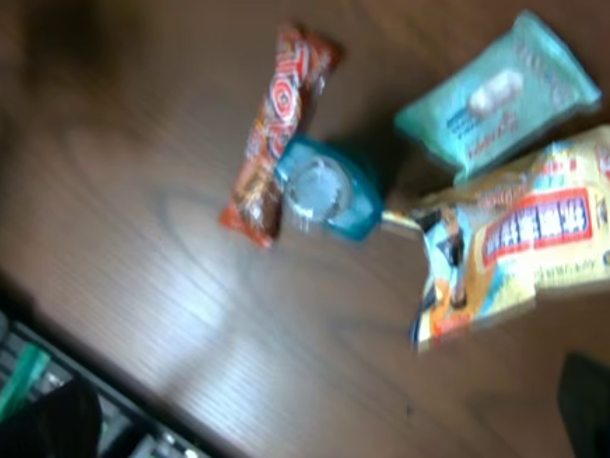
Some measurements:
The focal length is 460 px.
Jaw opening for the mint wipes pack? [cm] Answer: 7.5
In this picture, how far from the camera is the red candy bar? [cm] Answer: 36.8
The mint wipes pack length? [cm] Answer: 12.6
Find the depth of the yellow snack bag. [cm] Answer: 33.0
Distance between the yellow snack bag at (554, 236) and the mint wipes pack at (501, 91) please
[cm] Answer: 11.2
